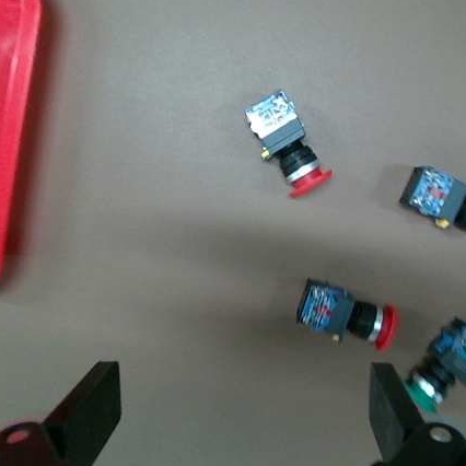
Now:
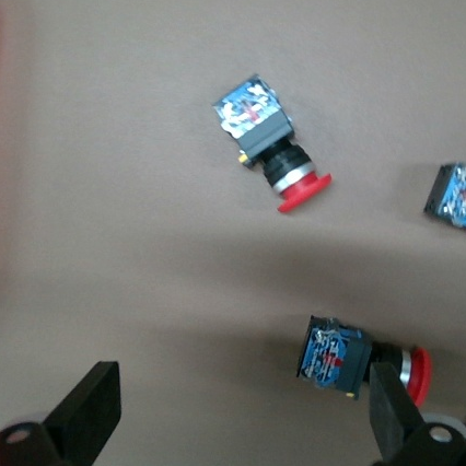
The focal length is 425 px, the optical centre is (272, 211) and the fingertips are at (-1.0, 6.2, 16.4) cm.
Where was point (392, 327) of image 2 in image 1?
[369, 288]
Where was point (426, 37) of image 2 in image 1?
[409, 67]
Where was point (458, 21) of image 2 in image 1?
[435, 56]
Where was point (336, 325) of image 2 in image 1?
[327, 286]
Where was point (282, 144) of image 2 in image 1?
[296, 145]
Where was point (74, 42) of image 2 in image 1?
[129, 49]
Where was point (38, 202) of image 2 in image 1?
[92, 178]
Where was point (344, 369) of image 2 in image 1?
[332, 318]
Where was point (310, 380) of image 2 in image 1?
[306, 326]
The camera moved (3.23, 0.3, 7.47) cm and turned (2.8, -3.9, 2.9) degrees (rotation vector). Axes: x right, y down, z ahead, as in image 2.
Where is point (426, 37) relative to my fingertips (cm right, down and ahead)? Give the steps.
Match in image 1: (409, 67)
Lens distortion: small
Without the rotation = (409, 67) rotated by (-2.8, 3.9, -2.9) degrees = (432, 79)
Disparity in y = 79 - 37 = 42 px
Pixels from centre = 79 - 211 = -132 px
Depth = (focal length * move down - pixels from centre * move ahead) / disparity = (425 * 0.3 - (-132) * 7.47) / 42 = (127.5 - (-986.04)) / 42 = 1113.54 / 42 = 26.5 cm
Right of the camera = (x - centre x) * depth / focal length = (426 - 272) * 26.5 / 425 = 9.6 cm
Down from the camera = (y - centre y) * depth / focal length = (37 - 211) * 26.5 / 425 = -10.8 cm
From the fingertips = (right, down, depth) - fingertips = (9.6, -10.8, 26.5) - (-1.0, 6.2, 16.4) = (10.6, -17.0, 10.1) cm
Would closing now pinch that exact spot? no
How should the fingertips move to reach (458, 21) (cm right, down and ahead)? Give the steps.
Match in image 1: (435, 56)
Lens distortion: small
Without the rotation = (435, 56) rotated by (-2.8, 3.9, -2.9) degrees = (458, 66)
Disparity in y = 66 - 21 = 45 px
Pixels from centre = 66 - 211 = -145 px
Depth = (focal length * move down - pixels from centre * move ahead) / disparity = (425 * 0.3 - (-145) * 7.47) / 45 = (127.5 - (-1083.15)) / 45 = 1210.65 / 45 = 26.9 cm
Right of the camera ≈ 11.9 cm
Down from the camera ≈ -12.2 cm
From the fingertips = (right, down, depth) - fingertips = (11.9, -12.2, 26.9) - (-1.0, 6.2, 16.4) = (12.9, -18.4, 10.5) cm
Would closing now pinch that exact spot? no
